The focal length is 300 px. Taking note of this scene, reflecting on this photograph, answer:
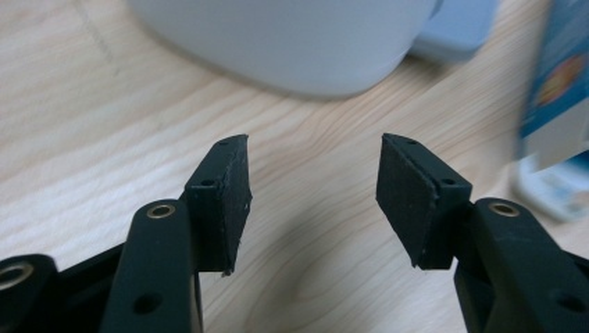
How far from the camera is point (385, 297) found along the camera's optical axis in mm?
122

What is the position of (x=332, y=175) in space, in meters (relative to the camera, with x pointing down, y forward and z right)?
(0.004, 0.146, 0.018)

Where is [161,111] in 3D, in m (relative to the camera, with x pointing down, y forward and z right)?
(-0.029, 0.156, -0.069)

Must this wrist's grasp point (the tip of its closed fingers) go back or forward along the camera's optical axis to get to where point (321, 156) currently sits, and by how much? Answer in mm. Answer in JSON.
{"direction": "forward", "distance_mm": 42}

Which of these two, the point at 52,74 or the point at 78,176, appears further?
the point at 52,74

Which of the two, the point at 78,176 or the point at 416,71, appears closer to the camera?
the point at 78,176

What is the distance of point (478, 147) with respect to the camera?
0.158 meters

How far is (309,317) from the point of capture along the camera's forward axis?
11.7cm

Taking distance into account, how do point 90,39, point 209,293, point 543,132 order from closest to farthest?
point 209,293 → point 543,132 → point 90,39

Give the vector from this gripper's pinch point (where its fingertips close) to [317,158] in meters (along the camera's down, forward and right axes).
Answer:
(0.001, 0.041, 0.007)

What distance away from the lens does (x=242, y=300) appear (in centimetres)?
11.8

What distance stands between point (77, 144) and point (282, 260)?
11.3 cm

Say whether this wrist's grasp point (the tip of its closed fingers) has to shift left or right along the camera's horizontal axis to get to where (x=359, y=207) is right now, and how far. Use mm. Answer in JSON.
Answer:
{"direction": "right", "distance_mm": 25}

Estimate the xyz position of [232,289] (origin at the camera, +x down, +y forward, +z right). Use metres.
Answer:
(0.049, 0.120, -0.025)

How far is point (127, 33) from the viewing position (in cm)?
17.9

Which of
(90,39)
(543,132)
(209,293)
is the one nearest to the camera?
(209,293)

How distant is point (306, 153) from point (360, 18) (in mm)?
64

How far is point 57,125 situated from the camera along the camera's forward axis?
148 mm

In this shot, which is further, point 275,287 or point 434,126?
point 434,126

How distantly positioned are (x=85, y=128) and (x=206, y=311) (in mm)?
108

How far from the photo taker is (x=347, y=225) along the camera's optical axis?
0.135 m

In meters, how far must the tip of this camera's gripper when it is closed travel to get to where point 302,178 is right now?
0.038

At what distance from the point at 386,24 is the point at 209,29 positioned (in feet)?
0.277

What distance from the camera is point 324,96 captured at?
0.530 feet

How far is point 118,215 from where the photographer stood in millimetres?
130

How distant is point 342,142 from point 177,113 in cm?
8.7

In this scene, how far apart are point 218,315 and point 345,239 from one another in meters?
0.060
